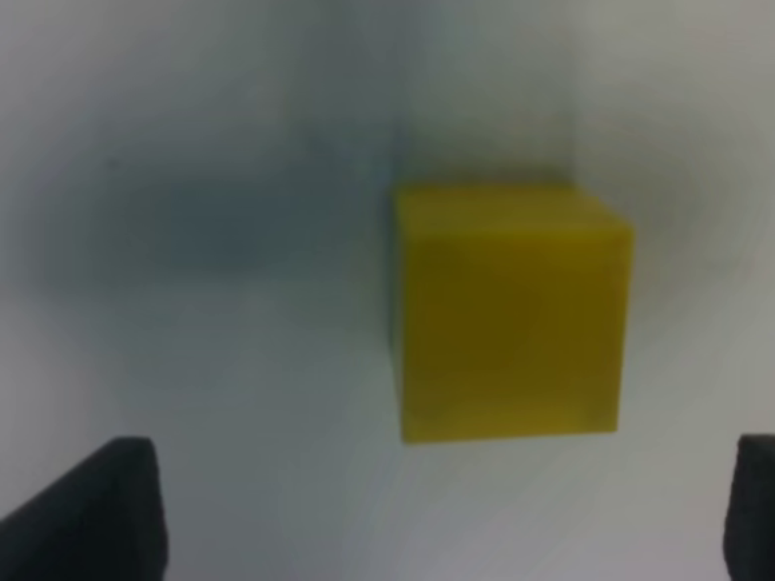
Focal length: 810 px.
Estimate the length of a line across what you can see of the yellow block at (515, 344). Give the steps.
Real size ≈ 5.2 cm
Edges: (513, 185), (517, 435)
Size in pixels = √((517 − 513)² + (435 − 185)²) = 250 px
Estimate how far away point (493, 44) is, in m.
0.17
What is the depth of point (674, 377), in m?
0.19
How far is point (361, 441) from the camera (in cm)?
18.9
